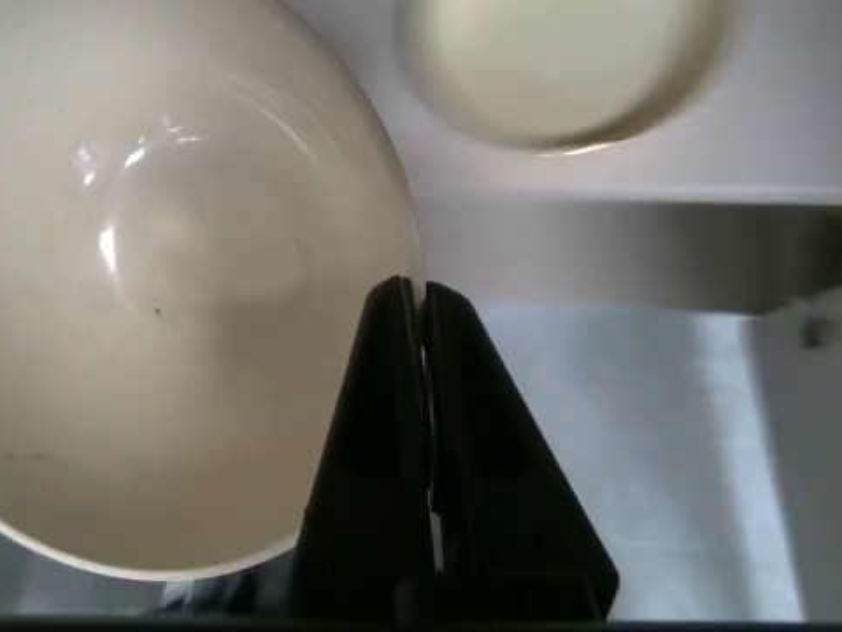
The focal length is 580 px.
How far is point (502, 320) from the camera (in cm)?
64.7
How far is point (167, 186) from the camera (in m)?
0.18
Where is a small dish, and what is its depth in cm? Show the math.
Pixel: (562, 71)
Opposite edges: (411, 77), (702, 77)
Size in the image = 702 − 411 = 291 px
Physical size ≈ 12.7 cm
Depth = focal length × physical size ÷ size in the image = 580 × 12.7 ÷ 291 = 25.3 cm
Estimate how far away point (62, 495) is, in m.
0.16
